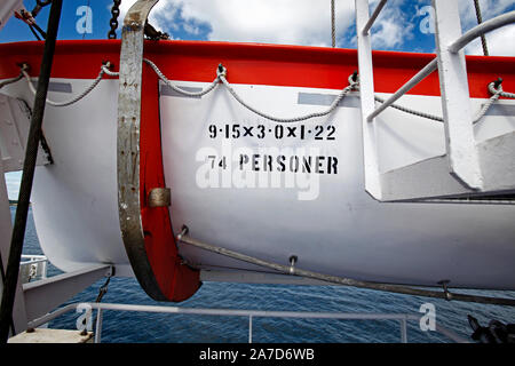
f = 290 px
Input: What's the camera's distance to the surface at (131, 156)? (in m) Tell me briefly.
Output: Looks like 1.60 meters.
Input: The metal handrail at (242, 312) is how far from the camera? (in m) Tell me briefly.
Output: Somewhere near 2.39 meters.
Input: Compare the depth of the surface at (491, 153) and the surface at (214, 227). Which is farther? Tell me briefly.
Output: The surface at (214, 227) is the farther one.
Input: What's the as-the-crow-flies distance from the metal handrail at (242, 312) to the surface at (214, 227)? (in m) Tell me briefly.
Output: Looks like 0.81 meters.
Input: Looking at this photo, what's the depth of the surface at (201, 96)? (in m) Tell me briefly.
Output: I'd estimate 1.93 meters.
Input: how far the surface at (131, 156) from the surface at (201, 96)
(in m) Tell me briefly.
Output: Estimated: 0.64 meters.
